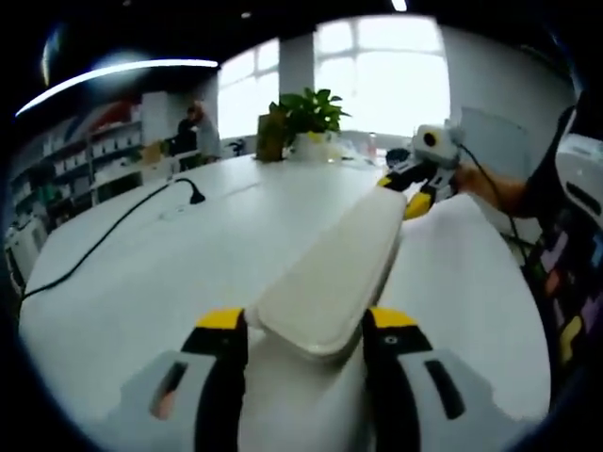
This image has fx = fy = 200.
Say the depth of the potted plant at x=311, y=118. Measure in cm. 81.5cm
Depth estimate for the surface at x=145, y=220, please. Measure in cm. 30.1cm
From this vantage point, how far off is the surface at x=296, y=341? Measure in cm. 7.9cm
